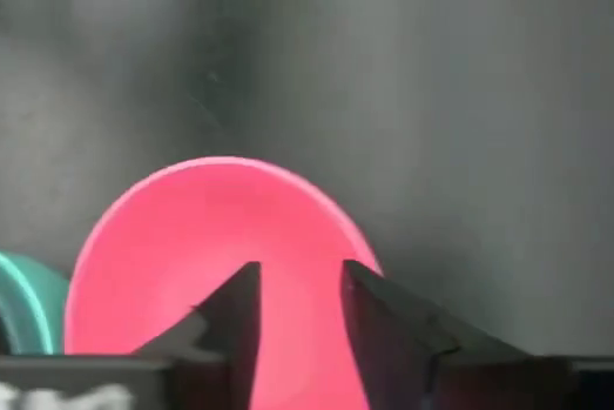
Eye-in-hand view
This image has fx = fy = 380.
**How far should I advance the hand so its fingertips are level with the pink bowl at 227,243? Reply in plain English.**
8.8 centimeters or so.

**The pink bowl at 227,243 left of the gripper? (yes/no)**
Yes

